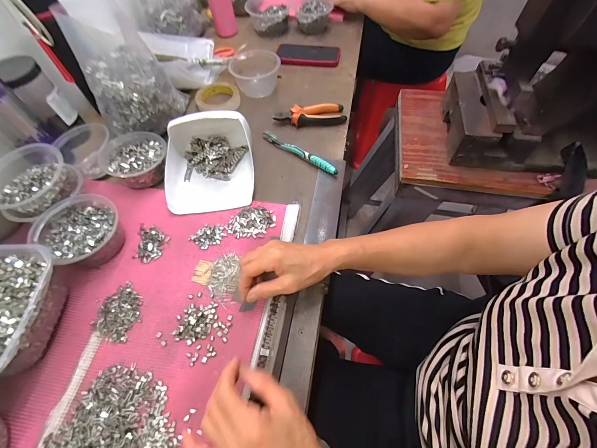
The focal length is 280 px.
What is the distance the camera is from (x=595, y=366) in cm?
18.8

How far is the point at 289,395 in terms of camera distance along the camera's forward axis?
0.29 meters

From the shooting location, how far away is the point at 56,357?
374 mm

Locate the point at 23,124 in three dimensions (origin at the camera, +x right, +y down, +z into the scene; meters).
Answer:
(-0.475, -0.173, 0.486)

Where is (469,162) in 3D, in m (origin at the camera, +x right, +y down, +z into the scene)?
(0.344, -0.123, 0.567)

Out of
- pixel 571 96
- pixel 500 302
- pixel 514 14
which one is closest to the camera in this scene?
pixel 500 302

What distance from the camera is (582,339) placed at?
0.21 metres

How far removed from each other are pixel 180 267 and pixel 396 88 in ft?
4.21

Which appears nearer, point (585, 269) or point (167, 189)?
point (585, 269)

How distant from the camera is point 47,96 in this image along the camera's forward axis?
52.8 cm

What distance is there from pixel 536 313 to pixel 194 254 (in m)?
0.43

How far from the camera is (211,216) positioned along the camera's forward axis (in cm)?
48.2

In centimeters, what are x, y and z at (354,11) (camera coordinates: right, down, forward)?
(16.8, -63.7, 84.6)

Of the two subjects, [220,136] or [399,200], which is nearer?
[220,136]

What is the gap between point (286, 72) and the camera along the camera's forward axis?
0.71 meters

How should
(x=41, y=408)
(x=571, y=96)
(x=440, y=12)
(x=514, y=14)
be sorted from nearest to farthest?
(x=41, y=408), (x=571, y=96), (x=440, y=12), (x=514, y=14)

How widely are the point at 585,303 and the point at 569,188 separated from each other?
0.45 meters

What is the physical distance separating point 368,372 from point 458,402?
228 millimetres

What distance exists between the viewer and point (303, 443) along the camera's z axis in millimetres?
264

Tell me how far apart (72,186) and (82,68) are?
236mm

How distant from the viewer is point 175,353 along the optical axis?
1.210 ft

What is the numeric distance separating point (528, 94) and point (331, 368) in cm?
60.7

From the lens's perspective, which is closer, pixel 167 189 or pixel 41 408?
pixel 41 408
